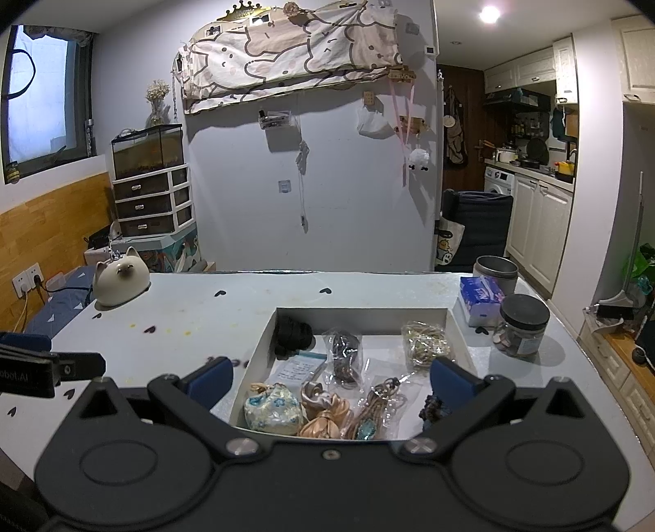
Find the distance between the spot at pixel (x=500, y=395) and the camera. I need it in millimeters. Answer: 72 millimeters
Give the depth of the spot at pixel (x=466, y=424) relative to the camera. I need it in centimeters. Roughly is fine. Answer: 6 centimeters
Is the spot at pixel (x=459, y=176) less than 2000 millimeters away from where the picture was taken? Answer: no
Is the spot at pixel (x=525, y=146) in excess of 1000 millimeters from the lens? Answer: yes
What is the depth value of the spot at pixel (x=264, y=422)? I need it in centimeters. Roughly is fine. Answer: 33 centimeters
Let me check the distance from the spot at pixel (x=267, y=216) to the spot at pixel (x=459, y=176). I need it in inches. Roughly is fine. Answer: 101 inches
